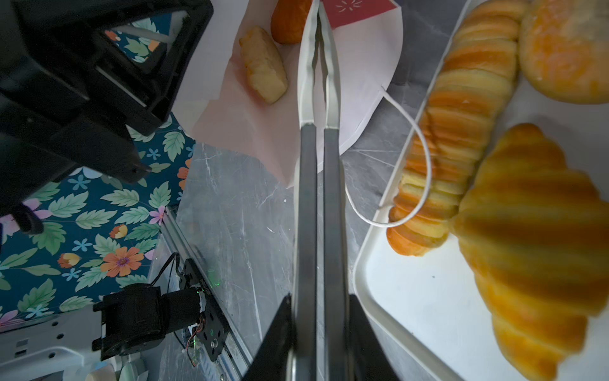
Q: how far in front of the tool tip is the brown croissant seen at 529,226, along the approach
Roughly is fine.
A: Approx. 3 cm.
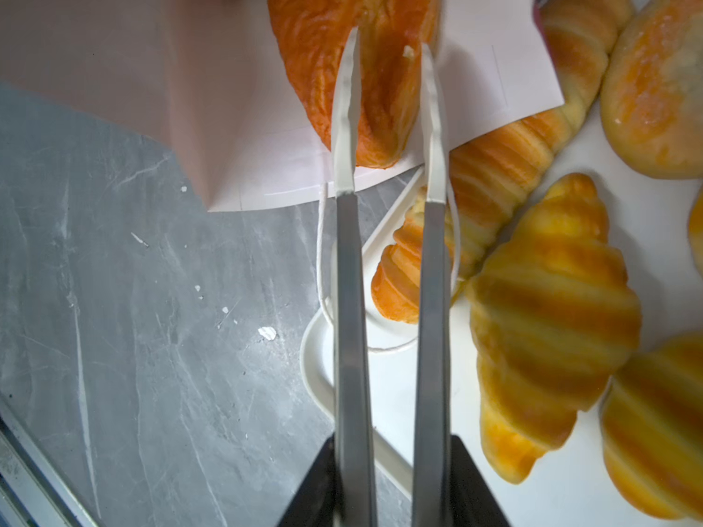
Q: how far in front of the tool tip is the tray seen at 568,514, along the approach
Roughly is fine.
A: Approx. 4 cm.
